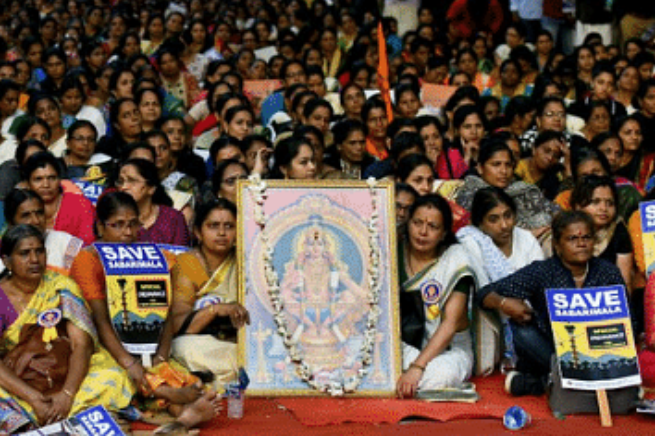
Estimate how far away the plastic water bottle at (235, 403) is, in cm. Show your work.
Edges: (232, 382), (236, 419)
Actual span ≈ 16.5 cm
Span in the image = √((236 - 232)² + (419 - 382)²) = 37 px
Focal length ≈ 1880 px
Depth = focal length × actual span / span in the image = 1880 × 16.5 / 37 = 838.4 cm
